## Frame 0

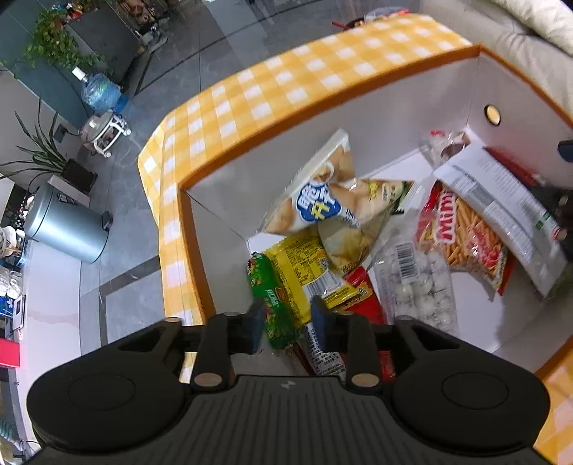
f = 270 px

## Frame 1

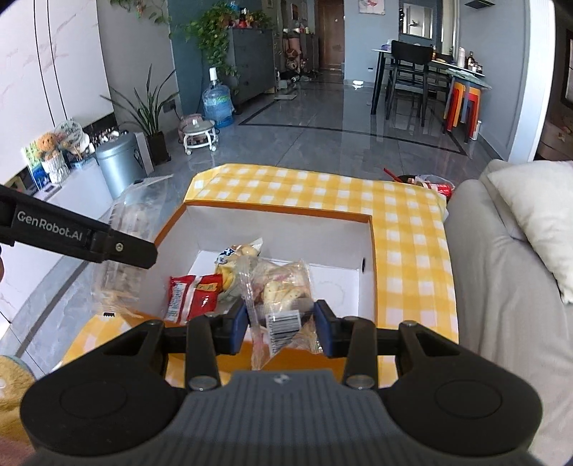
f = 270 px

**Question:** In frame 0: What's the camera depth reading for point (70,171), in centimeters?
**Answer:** 114.8

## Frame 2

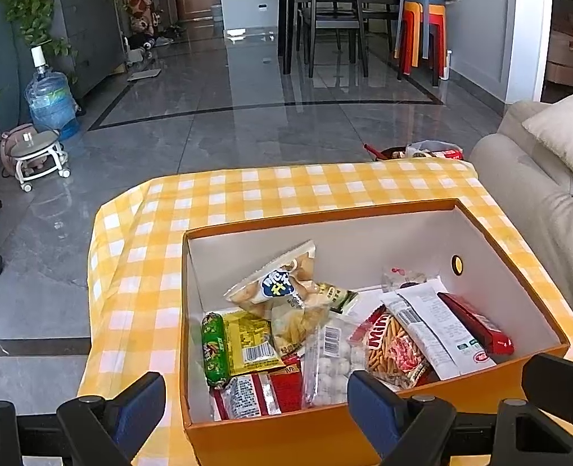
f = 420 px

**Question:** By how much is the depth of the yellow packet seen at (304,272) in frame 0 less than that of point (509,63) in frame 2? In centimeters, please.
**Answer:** 177.5

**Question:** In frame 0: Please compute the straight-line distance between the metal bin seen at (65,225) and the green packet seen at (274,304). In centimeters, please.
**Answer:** 111.2

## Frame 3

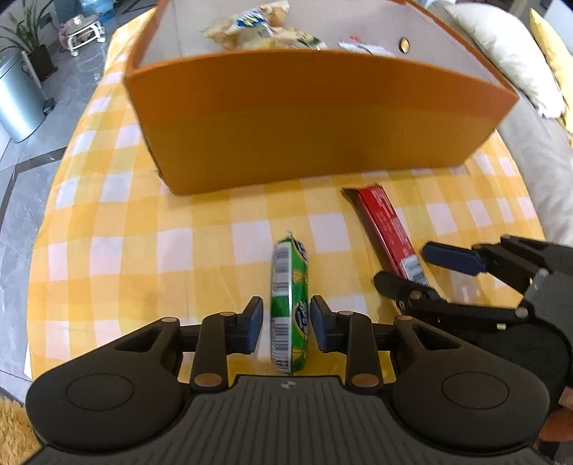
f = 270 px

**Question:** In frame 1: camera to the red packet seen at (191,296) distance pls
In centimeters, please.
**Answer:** 34.9

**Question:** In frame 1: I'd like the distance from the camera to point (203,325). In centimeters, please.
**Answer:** 8.9

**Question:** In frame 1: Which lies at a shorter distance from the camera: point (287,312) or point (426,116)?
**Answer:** point (287,312)

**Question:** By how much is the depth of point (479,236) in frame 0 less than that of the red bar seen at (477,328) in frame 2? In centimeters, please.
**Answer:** 20.0

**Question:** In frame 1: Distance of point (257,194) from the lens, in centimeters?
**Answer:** 61.8

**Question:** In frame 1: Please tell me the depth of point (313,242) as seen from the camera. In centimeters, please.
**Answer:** 40.9

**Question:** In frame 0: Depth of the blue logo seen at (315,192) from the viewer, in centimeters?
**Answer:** 18.6

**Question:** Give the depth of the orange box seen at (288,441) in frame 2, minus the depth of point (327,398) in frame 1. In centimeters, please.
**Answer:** 20.1

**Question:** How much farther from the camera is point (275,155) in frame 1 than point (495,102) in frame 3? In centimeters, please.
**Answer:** 160.0

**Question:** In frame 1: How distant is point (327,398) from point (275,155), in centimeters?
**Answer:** 180.5

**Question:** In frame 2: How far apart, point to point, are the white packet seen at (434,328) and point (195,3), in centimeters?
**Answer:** 584.9

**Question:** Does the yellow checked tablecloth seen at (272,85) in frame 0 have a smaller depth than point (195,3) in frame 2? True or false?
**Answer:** True.

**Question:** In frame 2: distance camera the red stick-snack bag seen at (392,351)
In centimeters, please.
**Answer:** 36.2

